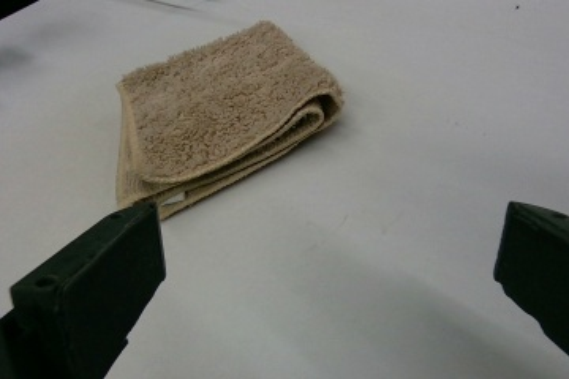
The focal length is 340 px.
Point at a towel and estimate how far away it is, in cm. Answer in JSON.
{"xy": [223, 111], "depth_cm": 20.5}
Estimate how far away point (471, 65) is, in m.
0.204
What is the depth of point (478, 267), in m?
0.132
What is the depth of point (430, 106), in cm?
19.2
